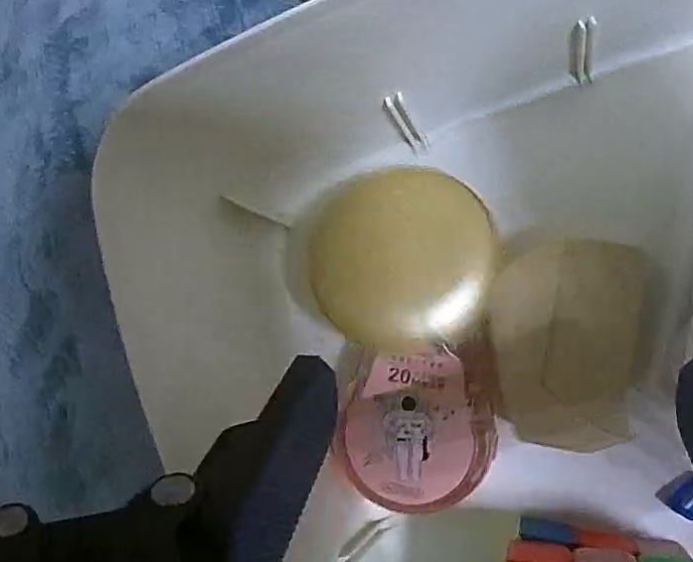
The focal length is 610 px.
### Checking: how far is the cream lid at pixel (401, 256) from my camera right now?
Its depth is about 16.6cm.

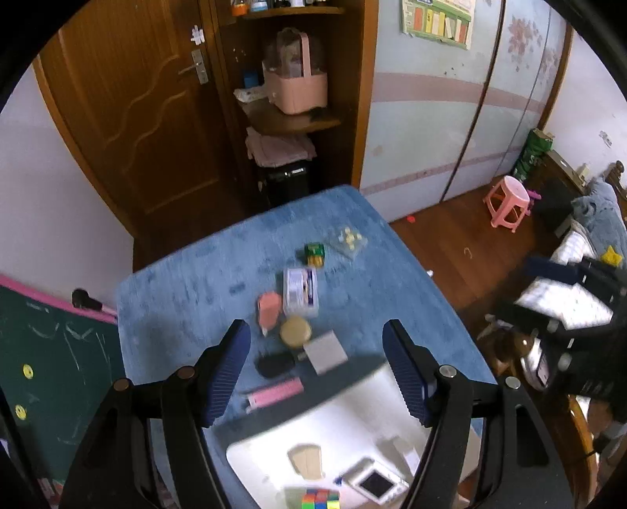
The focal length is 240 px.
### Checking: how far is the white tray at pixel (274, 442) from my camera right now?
Its depth is about 30.2cm.

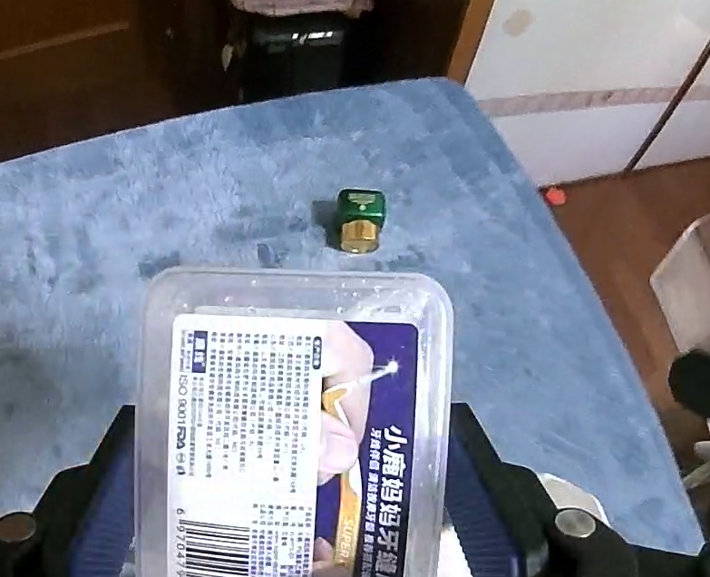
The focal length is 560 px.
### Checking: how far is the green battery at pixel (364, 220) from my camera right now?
Its depth is about 42.8cm.

